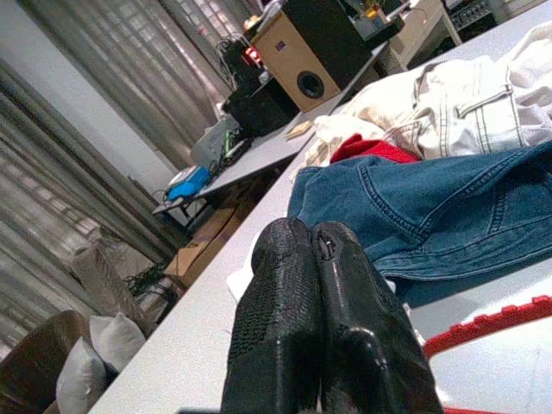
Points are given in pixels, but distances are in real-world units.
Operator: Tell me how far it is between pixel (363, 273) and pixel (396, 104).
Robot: Roughly 44.0 cm.
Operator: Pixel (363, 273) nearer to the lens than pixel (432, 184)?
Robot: Yes.
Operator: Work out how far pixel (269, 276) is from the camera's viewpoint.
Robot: Roughly 6.8 cm.
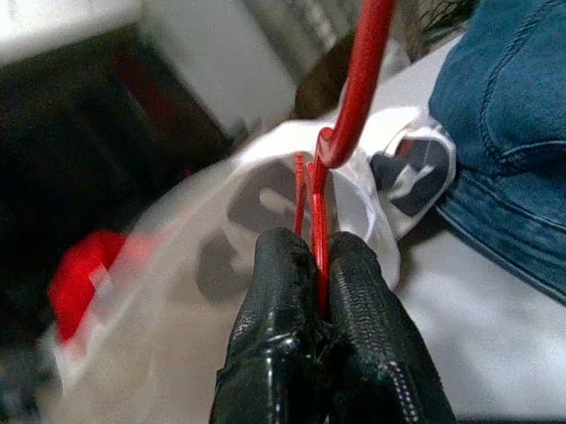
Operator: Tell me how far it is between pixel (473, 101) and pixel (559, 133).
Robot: Roughly 7.2 cm.
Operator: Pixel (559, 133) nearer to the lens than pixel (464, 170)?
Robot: Yes.
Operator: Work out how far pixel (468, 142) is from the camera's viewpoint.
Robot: Roughly 25.0 cm.
